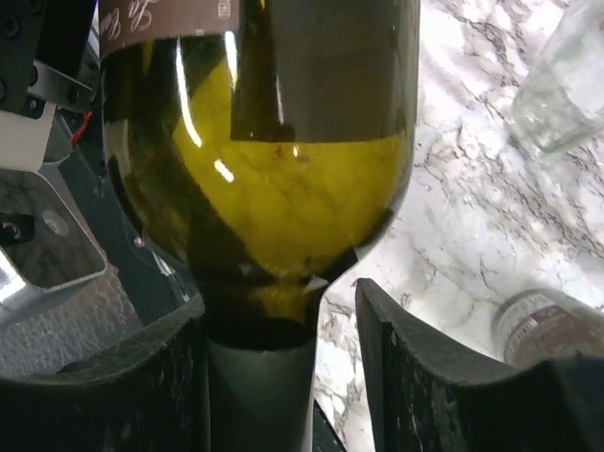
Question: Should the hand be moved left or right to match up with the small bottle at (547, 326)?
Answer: right

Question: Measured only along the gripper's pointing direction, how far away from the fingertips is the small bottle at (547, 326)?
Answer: 2.7 cm

